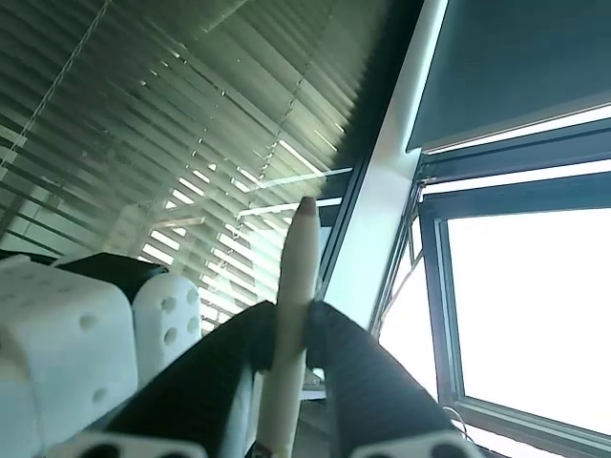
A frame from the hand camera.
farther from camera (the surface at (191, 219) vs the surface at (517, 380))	surface at (517, 380)
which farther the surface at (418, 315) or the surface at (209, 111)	surface at (418, 315)
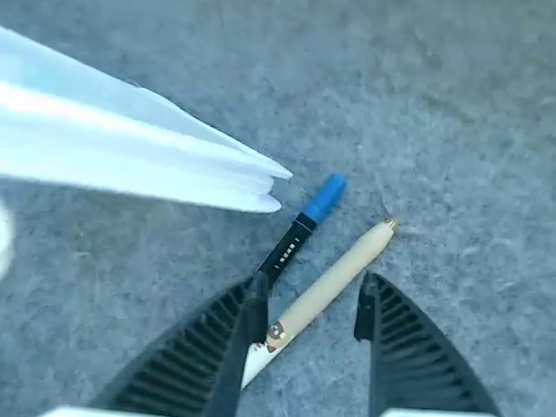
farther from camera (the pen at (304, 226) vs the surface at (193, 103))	surface at (193, 103)
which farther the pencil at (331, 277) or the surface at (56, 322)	surface at (56, 322)
